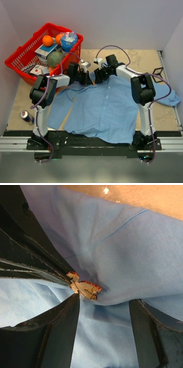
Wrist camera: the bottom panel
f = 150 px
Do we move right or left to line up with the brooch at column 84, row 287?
Left
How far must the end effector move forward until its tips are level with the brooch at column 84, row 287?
0.3 inches
